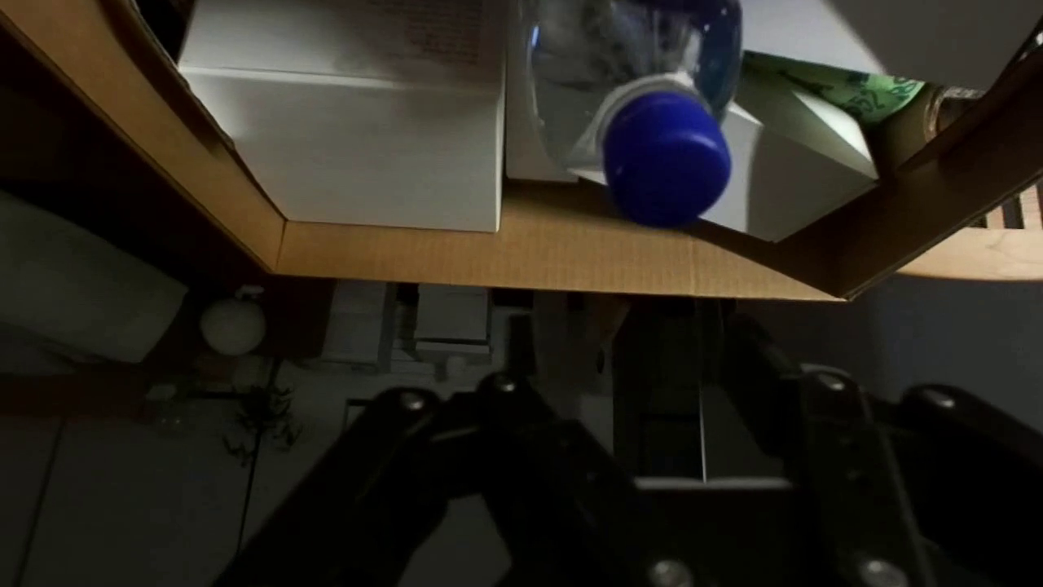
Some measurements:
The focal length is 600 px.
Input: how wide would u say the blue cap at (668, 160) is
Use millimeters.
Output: Just about 29 mm.
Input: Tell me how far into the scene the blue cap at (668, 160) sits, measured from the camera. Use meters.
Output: I'd say 0.140 m.
